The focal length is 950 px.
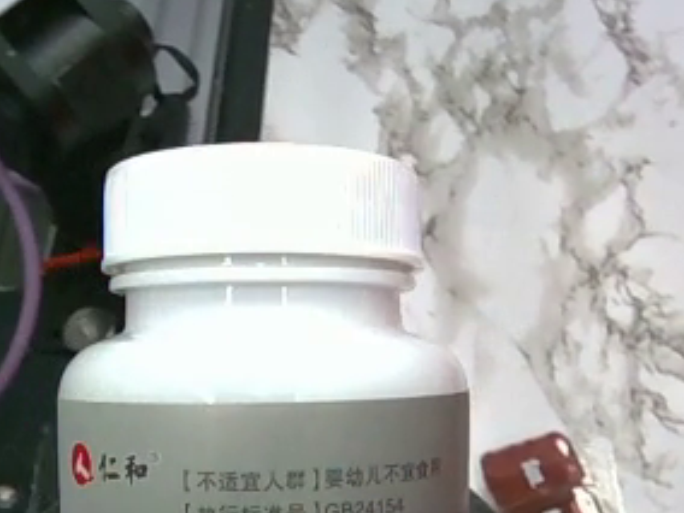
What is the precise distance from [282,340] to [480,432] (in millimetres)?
357

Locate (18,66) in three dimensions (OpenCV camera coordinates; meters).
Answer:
(-0.147, -0.085, 0.439)

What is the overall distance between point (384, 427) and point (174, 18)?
0.636 m

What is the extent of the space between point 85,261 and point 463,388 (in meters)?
0.451

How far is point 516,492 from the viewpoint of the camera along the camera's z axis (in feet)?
1.284

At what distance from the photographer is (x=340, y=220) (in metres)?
0.103

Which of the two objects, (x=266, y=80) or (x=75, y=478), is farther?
(x=266, y=80)

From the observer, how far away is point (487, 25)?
633mm

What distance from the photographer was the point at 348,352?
9.9cm

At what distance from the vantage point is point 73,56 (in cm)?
44.9

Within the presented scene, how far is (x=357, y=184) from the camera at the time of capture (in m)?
0.105

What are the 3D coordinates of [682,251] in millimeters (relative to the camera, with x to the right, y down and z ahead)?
(173, -1, 489)

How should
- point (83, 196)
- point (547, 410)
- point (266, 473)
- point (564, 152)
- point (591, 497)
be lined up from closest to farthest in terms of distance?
point (266, 473)
point (591, 497)
point (547, 410)
point (83, 196)
point (564, 152)

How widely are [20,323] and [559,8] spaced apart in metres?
0.388

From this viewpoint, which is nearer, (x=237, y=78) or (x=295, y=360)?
(x=295, y=360)

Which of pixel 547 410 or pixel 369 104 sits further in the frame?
pixel 369 104

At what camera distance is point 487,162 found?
0.553m

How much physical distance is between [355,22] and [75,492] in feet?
1.923

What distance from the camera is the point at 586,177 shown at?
0.534m

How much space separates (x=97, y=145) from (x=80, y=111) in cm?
2.9

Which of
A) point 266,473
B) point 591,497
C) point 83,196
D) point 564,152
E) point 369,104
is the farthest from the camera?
point 369,104

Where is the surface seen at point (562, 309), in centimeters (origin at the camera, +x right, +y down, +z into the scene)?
(11.0, 2.7, 47.7)

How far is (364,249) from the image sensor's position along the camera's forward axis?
0.341ft
